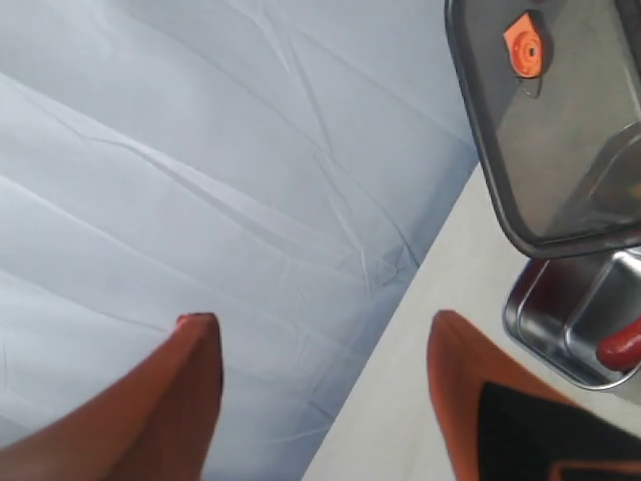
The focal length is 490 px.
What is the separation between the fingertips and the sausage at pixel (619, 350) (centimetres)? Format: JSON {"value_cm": 34.0}
